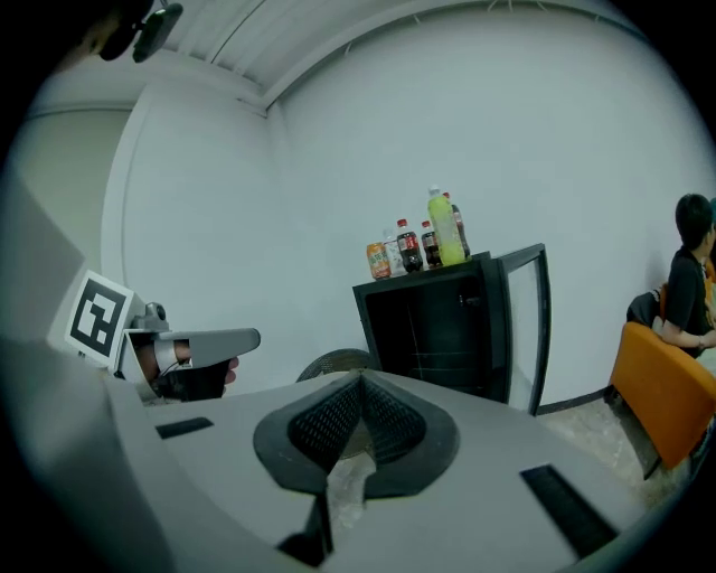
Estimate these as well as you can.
The camera sees the spot at pixel [312, 367] at a depth of 101.3 cm.
The z-distance from the camera to the spot at pixel [366, 287] is 50.2 cm.
The distance from the camera to the spot at pixel [286, 358] is 93.9 cm.
